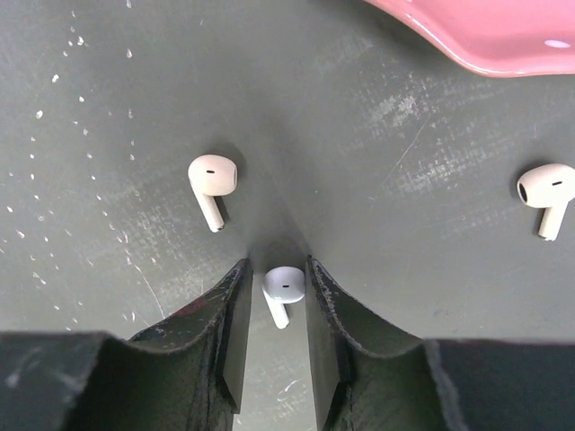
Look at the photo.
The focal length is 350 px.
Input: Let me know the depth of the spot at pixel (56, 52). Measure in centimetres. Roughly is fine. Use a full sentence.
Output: Relative to the camera, the spot at pixel (56, 52) sits at a depth of 13 cm.
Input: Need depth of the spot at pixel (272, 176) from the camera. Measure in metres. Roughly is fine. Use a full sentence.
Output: The spot at pixel (272, 176) appears at a camera distance of 0.14 m.
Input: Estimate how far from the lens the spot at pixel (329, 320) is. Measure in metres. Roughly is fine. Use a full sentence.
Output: The distance between the lens and the spot at pixel (329, 320) is 0.08 m.
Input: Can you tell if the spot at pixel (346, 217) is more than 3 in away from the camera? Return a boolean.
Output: True
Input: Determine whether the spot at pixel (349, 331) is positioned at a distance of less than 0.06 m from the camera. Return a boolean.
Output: False
